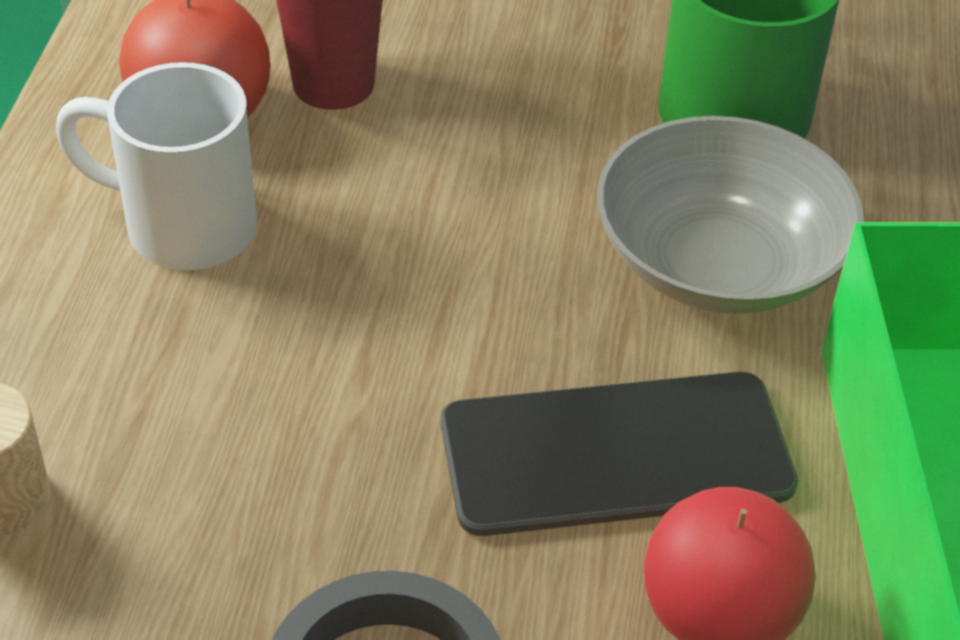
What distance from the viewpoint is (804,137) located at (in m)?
0.949

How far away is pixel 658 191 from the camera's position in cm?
89.7

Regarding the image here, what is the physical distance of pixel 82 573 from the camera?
73.9 cm

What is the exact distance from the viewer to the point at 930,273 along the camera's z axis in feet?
2.623

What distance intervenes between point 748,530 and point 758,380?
0.478 feet

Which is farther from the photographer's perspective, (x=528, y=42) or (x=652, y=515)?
(x=528, y=42)

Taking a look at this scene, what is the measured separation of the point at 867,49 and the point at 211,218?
416 millimetres

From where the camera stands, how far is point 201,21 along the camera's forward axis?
0.888 m

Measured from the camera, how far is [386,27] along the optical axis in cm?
100.9

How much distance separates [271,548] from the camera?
0.751 metres

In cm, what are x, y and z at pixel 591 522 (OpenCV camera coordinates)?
(5.0, 9.1, 76.2)

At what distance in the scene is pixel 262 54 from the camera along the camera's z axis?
0.908m

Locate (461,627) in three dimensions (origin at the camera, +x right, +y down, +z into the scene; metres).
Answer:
(-0.008, 0.127, 0.699)

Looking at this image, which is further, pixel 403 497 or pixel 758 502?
pixel 403 497

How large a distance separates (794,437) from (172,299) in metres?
0.316

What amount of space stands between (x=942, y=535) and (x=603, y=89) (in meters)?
0.343

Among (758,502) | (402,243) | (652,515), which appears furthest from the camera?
(402,243)
